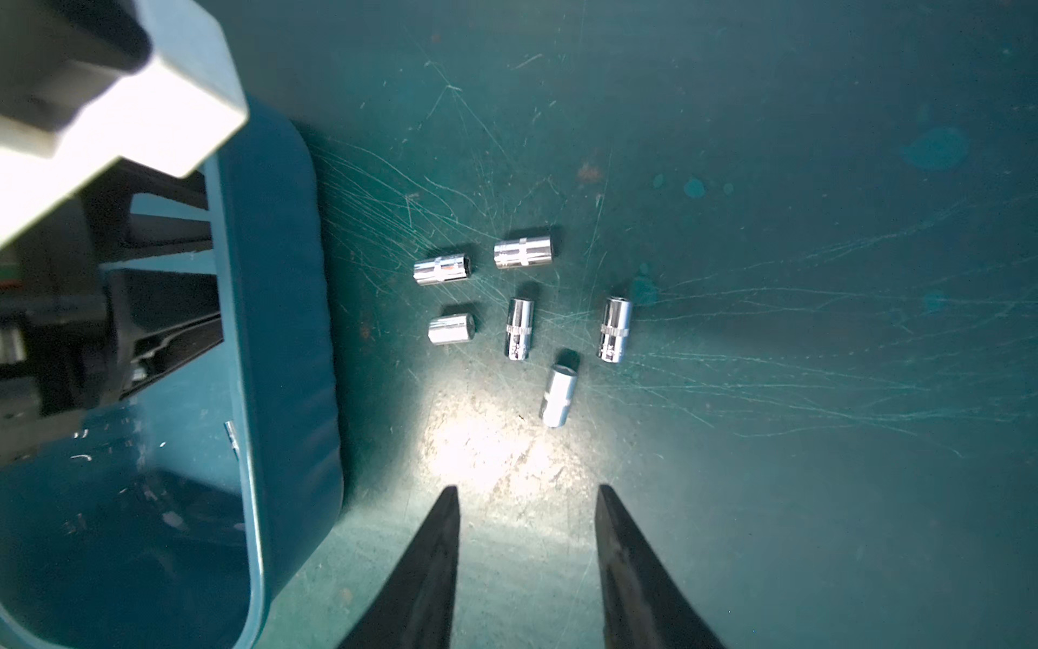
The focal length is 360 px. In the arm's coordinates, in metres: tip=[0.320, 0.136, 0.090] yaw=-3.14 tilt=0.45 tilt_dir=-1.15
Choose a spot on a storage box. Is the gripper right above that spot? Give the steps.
Storage box: pixel (280, 338)
Going straight down, the gripper lands at: (550, 423)
Error right in the image ≈ -0.107 m
Error up in the image ≈ 0.037 m
Image right, in the arm's axes = (cos(yaw), sin(yaw)) = (cos(-3.14), sin(-3.14)) = (-1.000, -0.002)
Image up, in the arm's axes = (-sin(yaw), cos(yaw)) = (0.002, -1.000)
Move = error right × image right + error up × image up = -0.107 × (-1.000, -0.002) + 0.037 × (0.002, -1.000) = (0.107, -0.037) m
Target = tip + move = (0.320, 0.136) + (0.107, -0.037) = (0.427, 0.099) m
Distance to move = √(0.107² + (-0.037)²) = 0.113 m
Lined up (within 0.02 m)? 0.113 ≥ 0.02, so no
